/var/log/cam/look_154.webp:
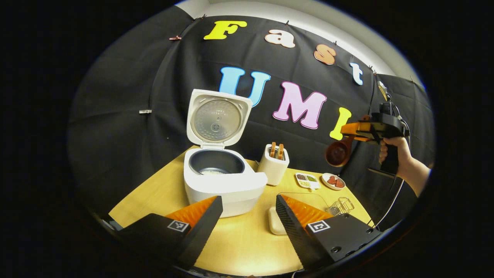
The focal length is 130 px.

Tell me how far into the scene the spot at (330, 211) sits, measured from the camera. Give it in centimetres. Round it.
40 cm
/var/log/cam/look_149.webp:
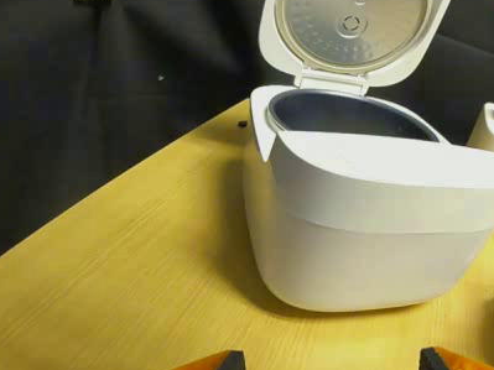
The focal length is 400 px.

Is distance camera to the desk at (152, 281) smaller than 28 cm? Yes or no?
No
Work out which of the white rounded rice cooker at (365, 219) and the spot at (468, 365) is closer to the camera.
The spot at (468, 365)
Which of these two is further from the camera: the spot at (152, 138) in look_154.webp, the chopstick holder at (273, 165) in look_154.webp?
The spot at (152, 138) in look_154.webp
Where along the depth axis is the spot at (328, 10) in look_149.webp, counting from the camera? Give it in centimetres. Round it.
44 cm
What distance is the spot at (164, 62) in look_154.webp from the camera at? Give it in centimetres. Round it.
57 cm
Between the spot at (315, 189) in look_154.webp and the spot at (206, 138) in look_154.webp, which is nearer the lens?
The spot at (206, 138) in look_154.webp
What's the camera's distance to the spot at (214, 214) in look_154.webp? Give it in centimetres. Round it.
11 cm
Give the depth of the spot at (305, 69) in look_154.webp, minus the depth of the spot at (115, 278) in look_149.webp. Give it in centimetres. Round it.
29 cm
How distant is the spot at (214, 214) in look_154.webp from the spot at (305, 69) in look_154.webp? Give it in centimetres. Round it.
96 cm
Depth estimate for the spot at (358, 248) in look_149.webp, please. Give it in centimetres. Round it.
30 cm
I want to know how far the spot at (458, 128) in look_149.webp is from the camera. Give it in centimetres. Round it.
75 cm
